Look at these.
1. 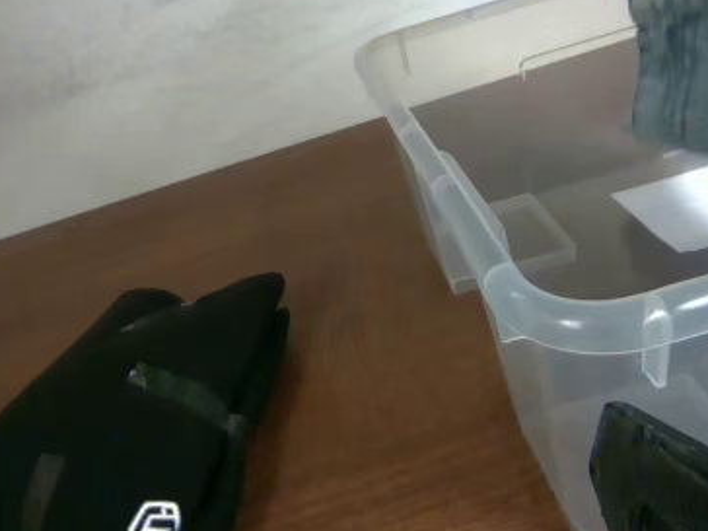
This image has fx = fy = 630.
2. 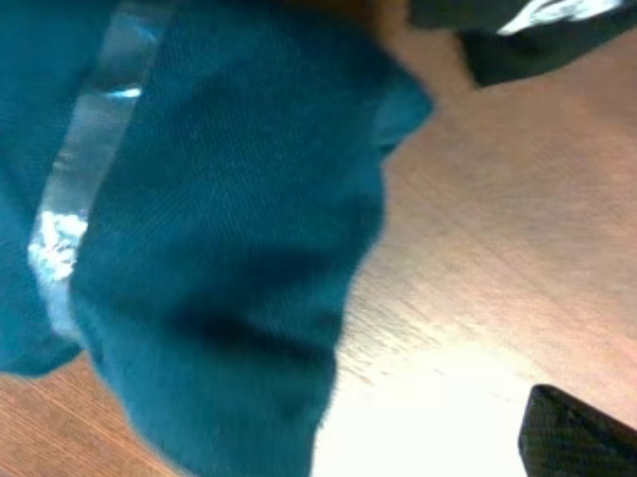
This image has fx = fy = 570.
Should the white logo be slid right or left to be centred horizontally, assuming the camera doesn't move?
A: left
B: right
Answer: A
